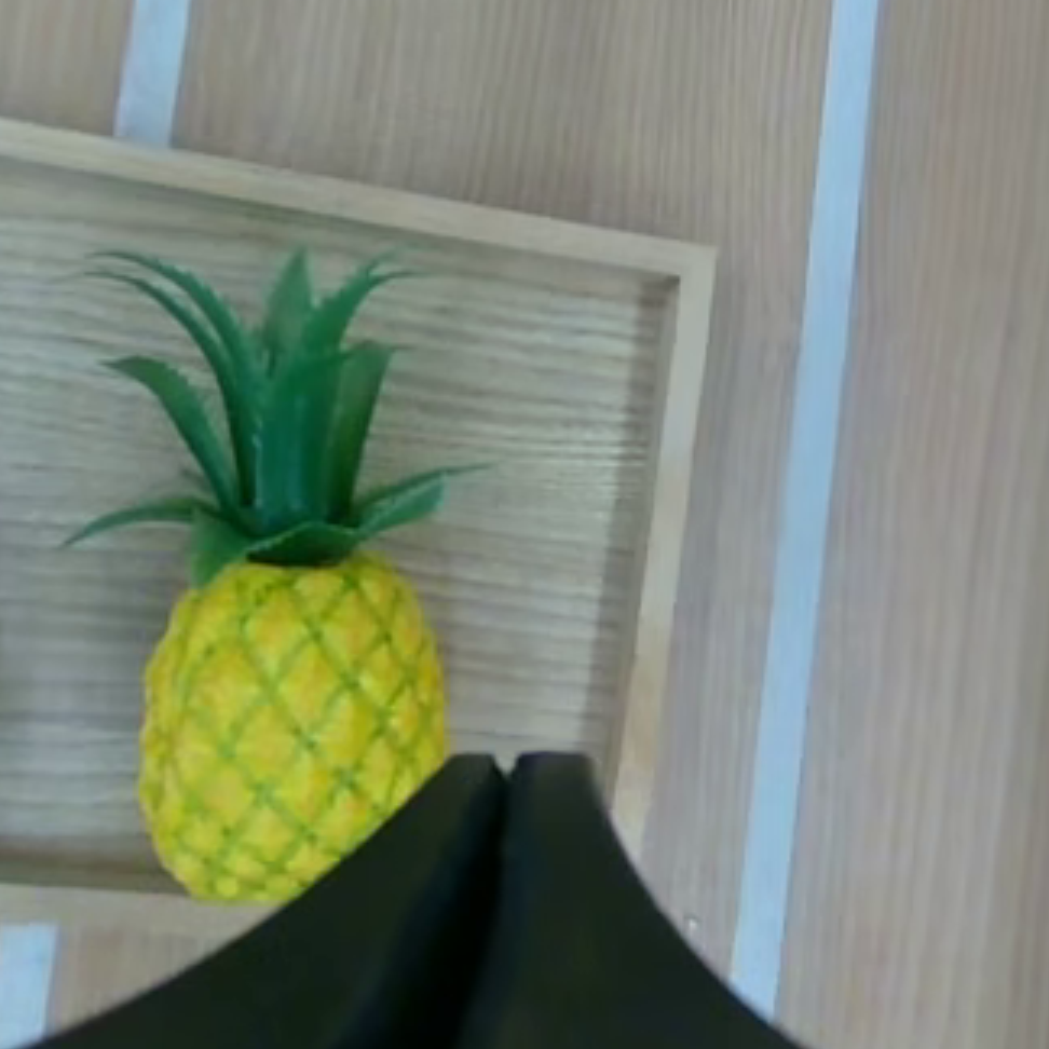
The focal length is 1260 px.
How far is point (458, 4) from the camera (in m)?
0.30
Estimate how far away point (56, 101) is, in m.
0.28
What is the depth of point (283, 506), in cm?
23.2
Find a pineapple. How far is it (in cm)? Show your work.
Pixel: (296, 730)
Edges: (253, 899), (266, 303)
Size in the image = sqrt((266 - 253)^2 + (899 - 303)^2) = 596 px
Actual size ≈ 11.1 cm
Depth = focal length * actual size / size in the image = 1260 * 11.1 / 596 = 23.5 cm
